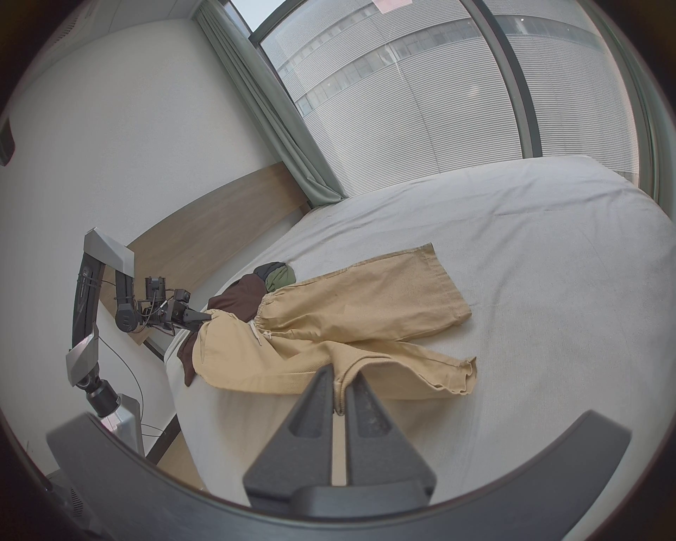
Is the surface at <357, 130> further away from the camera than the surface at <421, 352>? (yes/no)
Answer: Yes
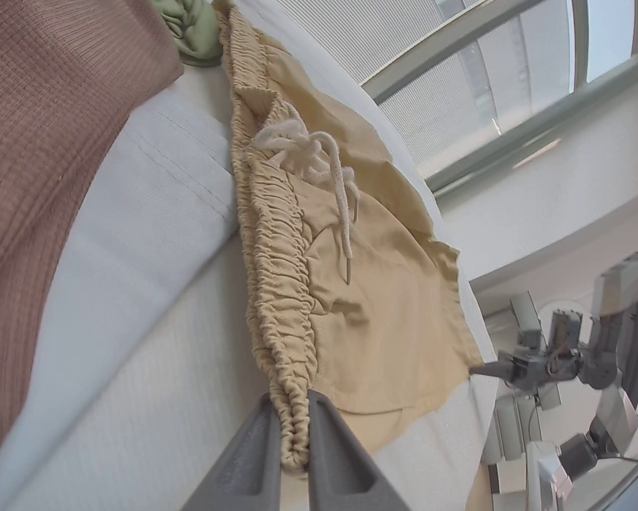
Is the surface at <408, 136> further away from the camera than the surface at <200, 242>? (yes/no)
Answer: Yes
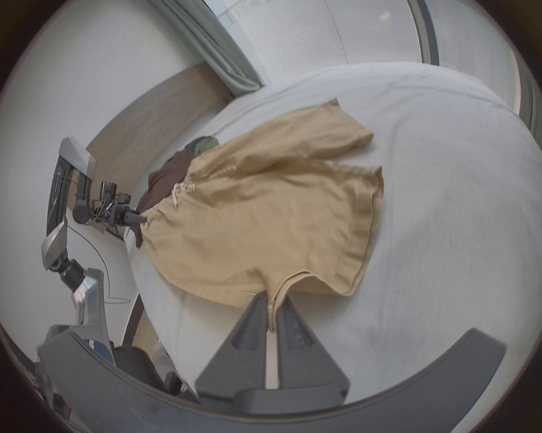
Is the surface at <349, 179> further away from the camera than the surface at <218, 101>? (yes/no)
Answer: No
